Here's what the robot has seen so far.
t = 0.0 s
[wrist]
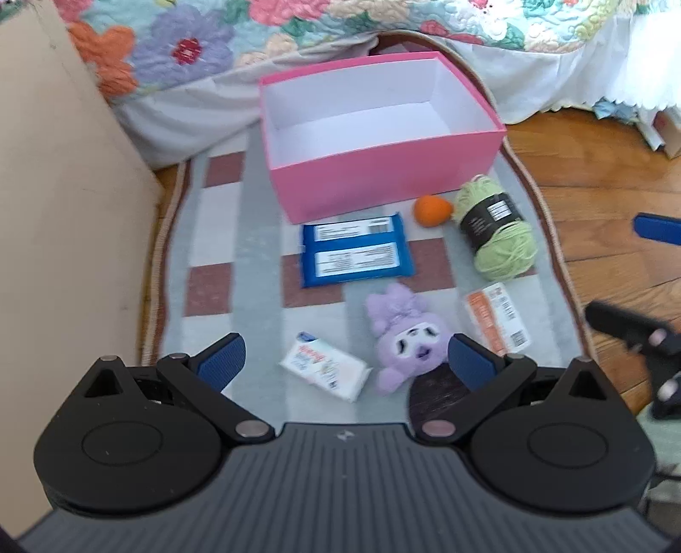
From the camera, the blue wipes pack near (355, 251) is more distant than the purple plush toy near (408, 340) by 6.7 centimeters.
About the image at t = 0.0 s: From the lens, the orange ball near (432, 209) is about 36.7 centimeters away.
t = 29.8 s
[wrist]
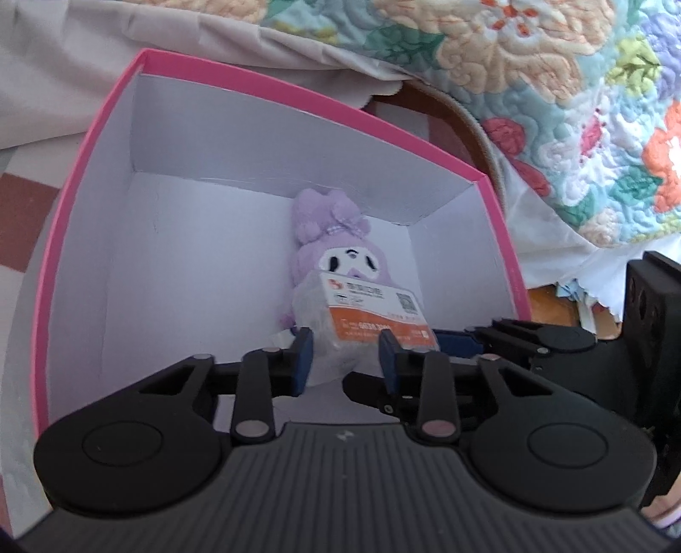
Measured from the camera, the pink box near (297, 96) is 17.0 centimeters away.
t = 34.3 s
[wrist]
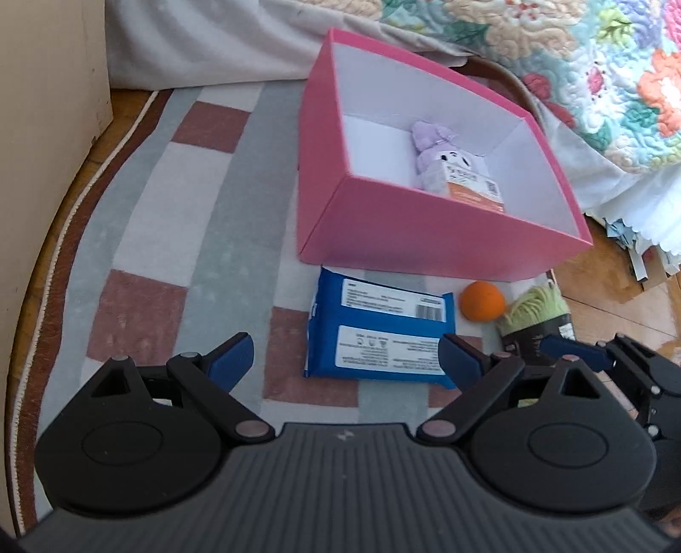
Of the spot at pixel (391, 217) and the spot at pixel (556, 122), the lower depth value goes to the spot at pixel (391, 217).
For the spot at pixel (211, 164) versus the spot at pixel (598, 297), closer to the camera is the spot at pixel (211, 164).
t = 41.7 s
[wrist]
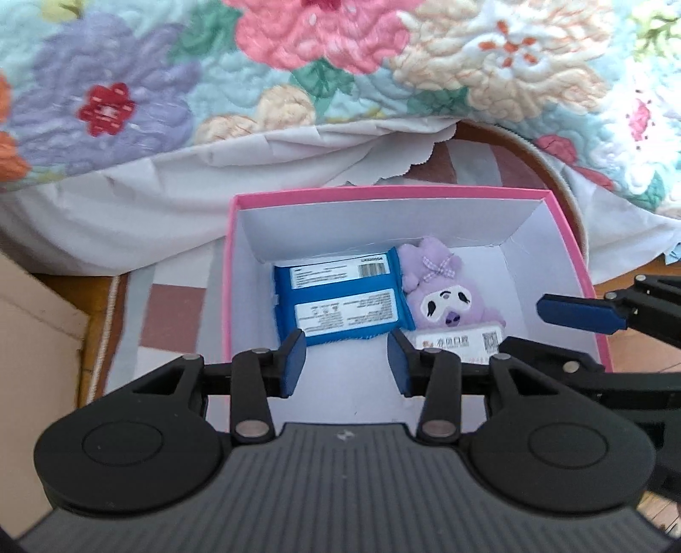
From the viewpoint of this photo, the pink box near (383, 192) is 23.6 centimeters away.
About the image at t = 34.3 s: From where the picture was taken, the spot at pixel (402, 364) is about 22.3 centimeters away.
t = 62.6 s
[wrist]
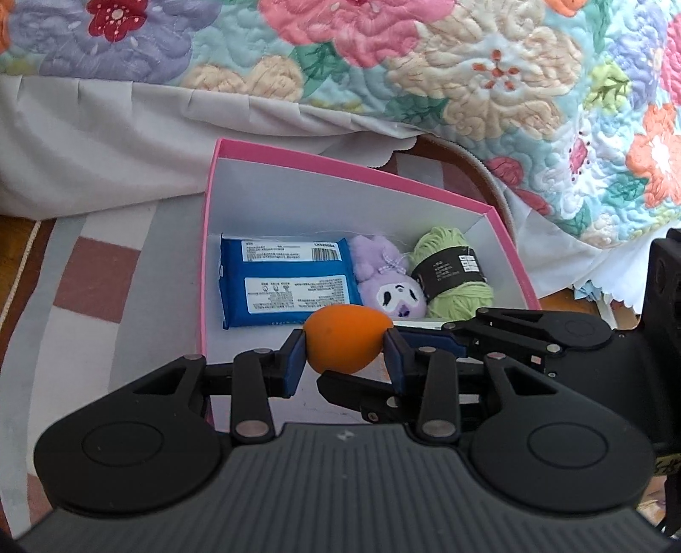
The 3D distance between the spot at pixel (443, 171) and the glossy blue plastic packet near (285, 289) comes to 22.7 centimeters.
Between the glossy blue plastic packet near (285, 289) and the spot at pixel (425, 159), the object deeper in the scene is the spot at pixel (425, 159).
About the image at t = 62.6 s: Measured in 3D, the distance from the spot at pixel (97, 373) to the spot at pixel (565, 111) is 43.3 centimeters.
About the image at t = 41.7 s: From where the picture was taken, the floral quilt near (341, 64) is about 21.5 centimeters away.
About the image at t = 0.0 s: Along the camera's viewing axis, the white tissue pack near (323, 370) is 30.1 centimeters out.
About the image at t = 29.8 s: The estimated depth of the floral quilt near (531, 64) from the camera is 16.1 centimeters.
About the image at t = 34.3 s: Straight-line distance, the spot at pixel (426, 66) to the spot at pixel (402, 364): 29.7 centimeters.
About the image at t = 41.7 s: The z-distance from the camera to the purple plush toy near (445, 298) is 26.9 centimeters.
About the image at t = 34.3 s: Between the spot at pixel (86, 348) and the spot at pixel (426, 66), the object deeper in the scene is the spot at pixel (426, 66).
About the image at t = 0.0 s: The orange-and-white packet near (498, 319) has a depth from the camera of 30.3 centimeters.
